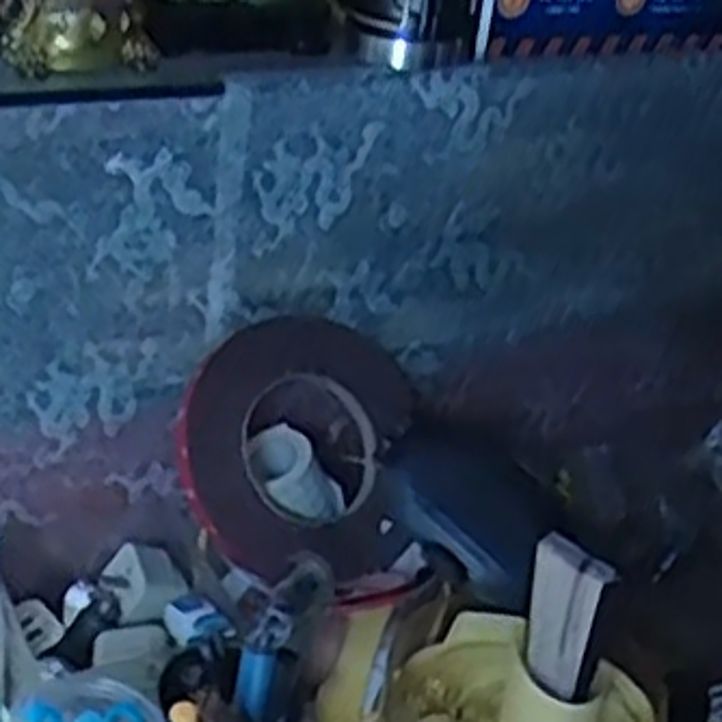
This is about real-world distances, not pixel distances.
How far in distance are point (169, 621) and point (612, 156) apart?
0.358 m

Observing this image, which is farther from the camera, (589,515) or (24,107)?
(589,515)

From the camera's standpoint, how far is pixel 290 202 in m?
0.669

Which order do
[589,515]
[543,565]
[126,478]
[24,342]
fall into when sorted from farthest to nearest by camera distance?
[589,515] > [126,478] > [24,342] > [543,565]

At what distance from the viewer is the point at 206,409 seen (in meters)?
0.650

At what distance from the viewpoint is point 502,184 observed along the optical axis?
28.40 inches

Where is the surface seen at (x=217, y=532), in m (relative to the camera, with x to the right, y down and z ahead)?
(-0.071, 0.084, 0.644)

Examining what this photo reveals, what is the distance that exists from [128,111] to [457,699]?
0.316 meters

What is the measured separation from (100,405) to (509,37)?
0.287 m

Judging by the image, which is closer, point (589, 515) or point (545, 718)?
point (545, 718)

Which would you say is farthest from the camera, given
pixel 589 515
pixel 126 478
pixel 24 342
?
pixel 589 515

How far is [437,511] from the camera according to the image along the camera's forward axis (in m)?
0.618

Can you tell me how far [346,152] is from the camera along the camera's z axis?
0.672 metres

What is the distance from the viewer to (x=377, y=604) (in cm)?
65.7

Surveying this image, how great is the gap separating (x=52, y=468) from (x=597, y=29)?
1.236 feet

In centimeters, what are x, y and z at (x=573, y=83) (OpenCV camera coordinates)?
(11.6, -15.1, 72.8)

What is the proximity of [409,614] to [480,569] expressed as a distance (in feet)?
0.238

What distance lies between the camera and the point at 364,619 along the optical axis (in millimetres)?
670

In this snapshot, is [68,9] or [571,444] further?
[571,444]

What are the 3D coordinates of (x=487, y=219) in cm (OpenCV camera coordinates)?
(6.9, -7.7, 72.2)

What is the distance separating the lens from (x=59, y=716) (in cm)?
56.5

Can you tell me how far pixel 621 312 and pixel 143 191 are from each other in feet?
1.078

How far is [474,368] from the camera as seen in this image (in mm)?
776
